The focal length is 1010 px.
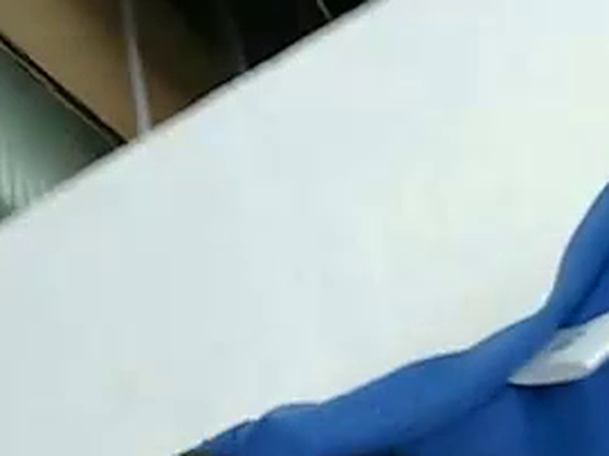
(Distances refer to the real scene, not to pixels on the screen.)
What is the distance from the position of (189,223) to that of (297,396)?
0.467 feet

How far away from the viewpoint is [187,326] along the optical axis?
0.524 metres

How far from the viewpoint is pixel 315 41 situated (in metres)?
0.598

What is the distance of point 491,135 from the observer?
0.493 metres

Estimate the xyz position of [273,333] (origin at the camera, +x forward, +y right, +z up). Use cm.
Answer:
(49.3, -1.5, -5.2)

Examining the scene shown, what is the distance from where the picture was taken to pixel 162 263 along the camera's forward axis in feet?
1.835

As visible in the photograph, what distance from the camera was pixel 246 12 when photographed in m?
2.401

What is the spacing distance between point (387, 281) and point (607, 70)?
13.9 cm

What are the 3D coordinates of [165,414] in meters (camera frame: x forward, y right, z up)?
(0.498, -0.070, -0.093)

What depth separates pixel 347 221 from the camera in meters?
0.509

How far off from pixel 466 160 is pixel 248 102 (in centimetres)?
15.8

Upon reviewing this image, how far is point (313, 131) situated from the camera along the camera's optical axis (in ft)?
1.827

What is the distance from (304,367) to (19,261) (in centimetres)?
23.8

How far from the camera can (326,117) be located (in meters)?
0.556

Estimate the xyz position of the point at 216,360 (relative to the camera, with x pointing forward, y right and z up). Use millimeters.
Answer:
(502, -44, -66)

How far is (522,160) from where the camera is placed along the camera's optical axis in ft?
1.561

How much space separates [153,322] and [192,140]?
12.2 centimetres

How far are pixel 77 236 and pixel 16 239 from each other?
0.054m
